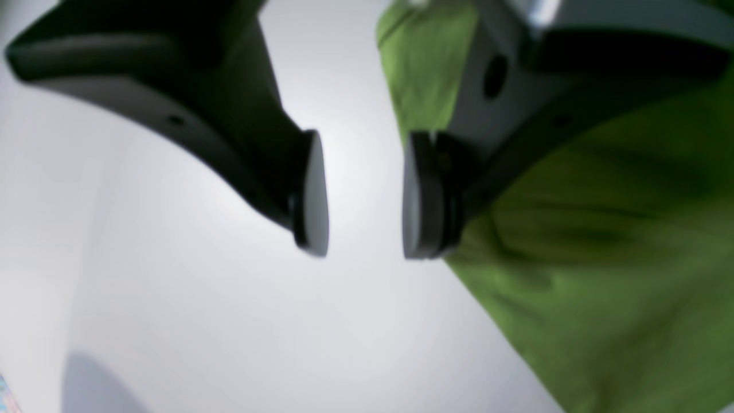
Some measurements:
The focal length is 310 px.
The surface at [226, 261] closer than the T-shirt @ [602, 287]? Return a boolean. false
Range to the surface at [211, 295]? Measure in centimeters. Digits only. 21.7
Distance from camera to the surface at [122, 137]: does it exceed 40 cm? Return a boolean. false
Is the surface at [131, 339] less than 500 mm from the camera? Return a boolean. true
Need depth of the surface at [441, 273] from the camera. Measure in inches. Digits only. 6.4
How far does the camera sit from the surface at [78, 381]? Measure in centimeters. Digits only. 27.8
